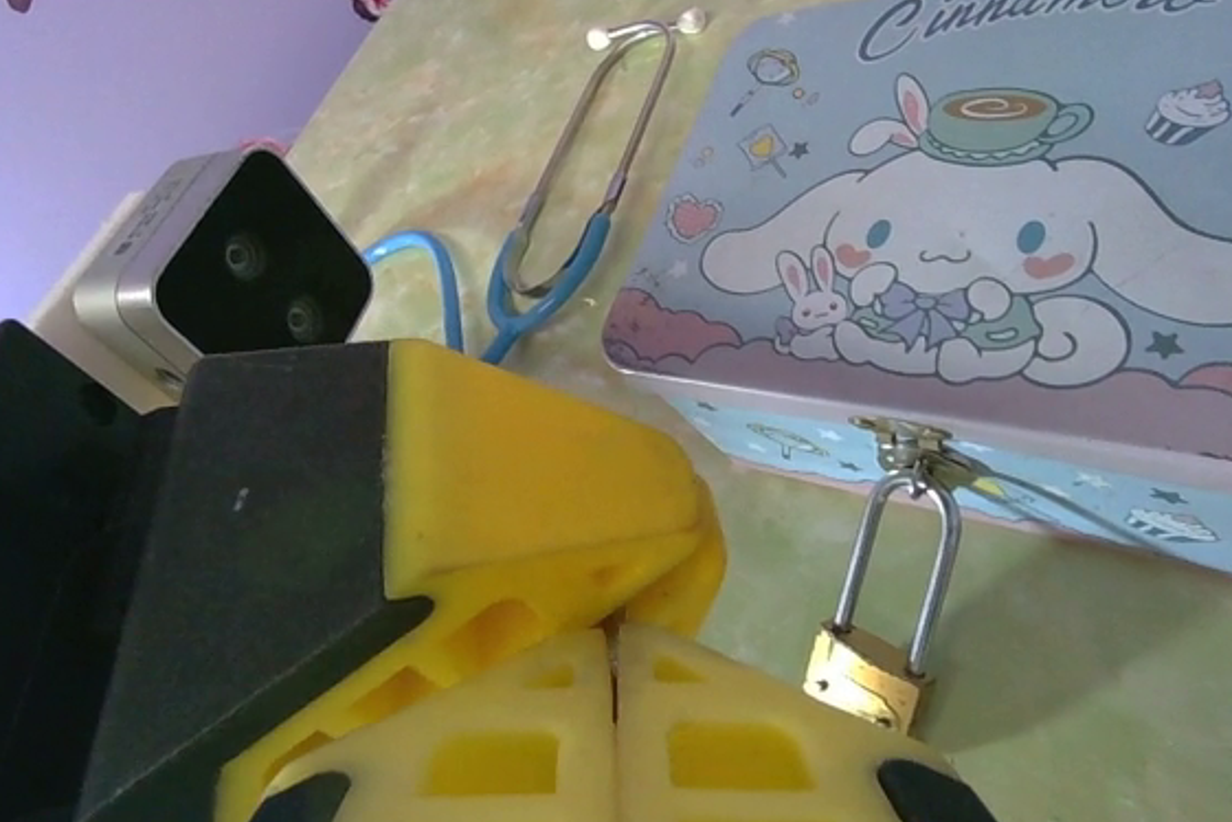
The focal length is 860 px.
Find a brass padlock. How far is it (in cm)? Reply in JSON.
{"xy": [861, 675], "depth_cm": 21.1}
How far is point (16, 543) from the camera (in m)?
0.104
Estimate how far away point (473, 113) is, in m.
0.508
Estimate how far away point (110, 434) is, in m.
0.120
